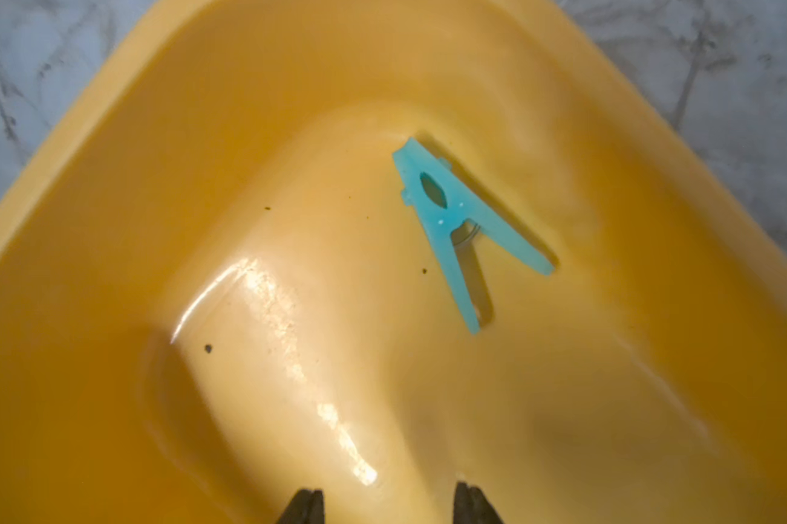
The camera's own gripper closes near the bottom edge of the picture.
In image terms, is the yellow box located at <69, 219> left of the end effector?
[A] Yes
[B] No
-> A
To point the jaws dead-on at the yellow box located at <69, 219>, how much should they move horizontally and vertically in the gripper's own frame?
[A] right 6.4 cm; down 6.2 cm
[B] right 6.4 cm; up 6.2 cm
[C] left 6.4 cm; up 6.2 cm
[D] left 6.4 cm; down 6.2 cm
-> C
